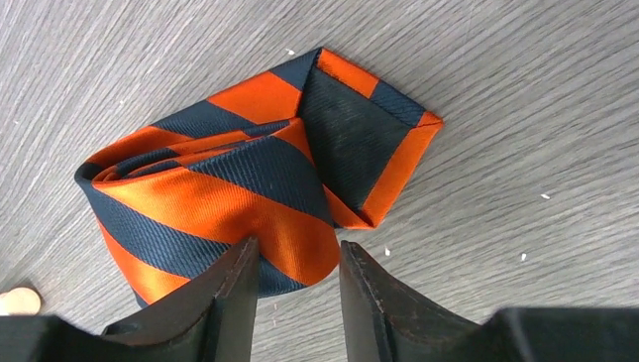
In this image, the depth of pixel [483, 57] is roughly 136 mm.
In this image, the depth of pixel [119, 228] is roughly 150 mm.
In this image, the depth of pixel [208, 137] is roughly 165 mm.
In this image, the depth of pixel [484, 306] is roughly 163 mm.
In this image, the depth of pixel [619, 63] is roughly 122 mm.
